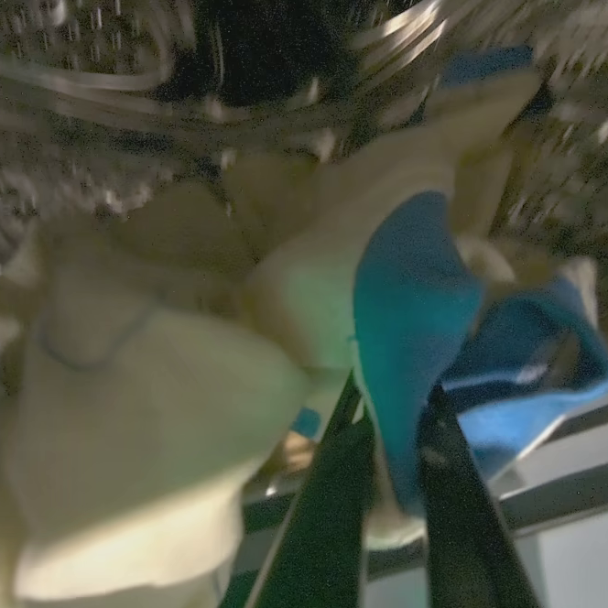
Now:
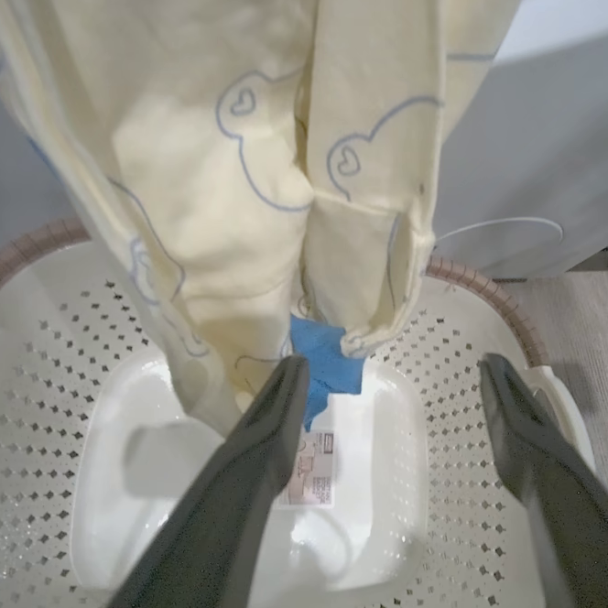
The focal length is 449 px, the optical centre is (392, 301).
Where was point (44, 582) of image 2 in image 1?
out of view
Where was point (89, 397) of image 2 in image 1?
out of view
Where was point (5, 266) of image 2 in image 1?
out of view
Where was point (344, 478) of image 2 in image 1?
out of view
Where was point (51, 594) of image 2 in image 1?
out of view
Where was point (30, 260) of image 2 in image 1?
out of view
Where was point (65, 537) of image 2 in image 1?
out of view
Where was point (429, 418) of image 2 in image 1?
out of view
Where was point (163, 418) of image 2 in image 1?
out of view
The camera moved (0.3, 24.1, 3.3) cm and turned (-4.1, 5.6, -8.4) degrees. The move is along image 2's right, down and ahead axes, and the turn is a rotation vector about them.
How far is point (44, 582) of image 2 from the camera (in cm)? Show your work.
Same point in image 1: out of view, so can't triangulate
Depth ~ 27.0 cm
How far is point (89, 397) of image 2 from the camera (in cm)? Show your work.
Same point in image 1: out of view, so can't triangulate
Depth ~ 32.8 cm
